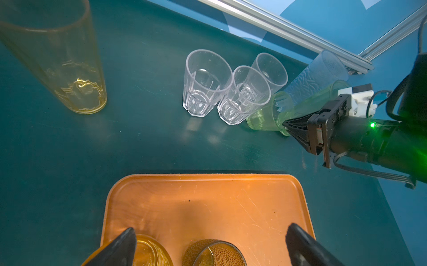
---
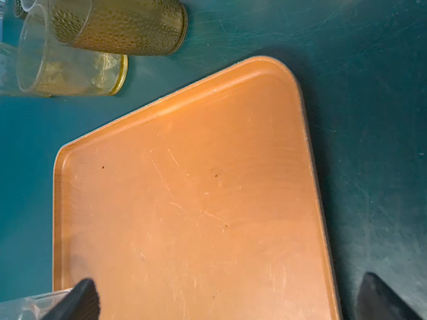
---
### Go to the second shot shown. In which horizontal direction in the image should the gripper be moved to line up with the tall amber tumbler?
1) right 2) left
2)

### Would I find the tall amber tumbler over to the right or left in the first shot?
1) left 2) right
1)

